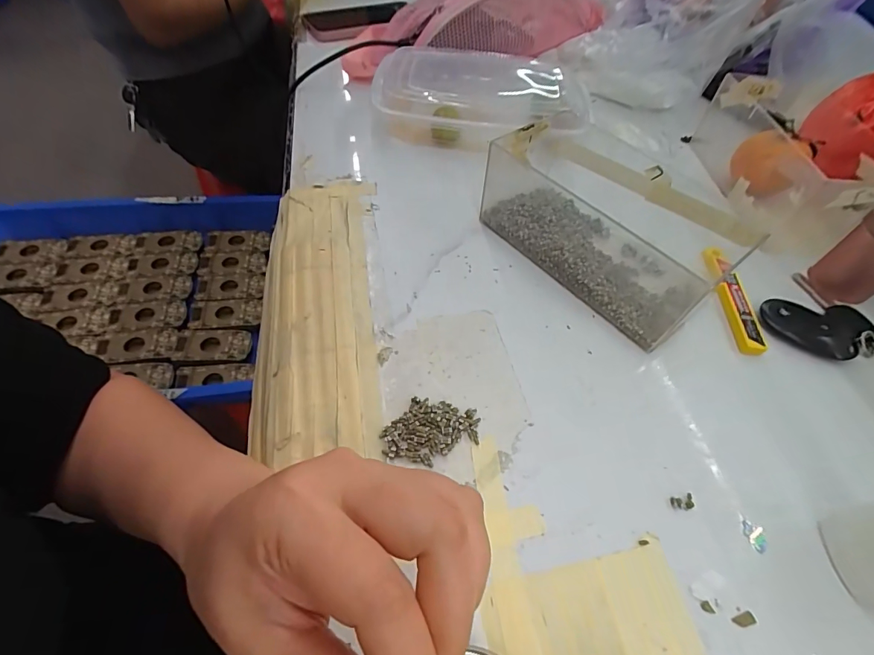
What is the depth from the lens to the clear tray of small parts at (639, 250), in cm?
32.4
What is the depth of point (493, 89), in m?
0.41
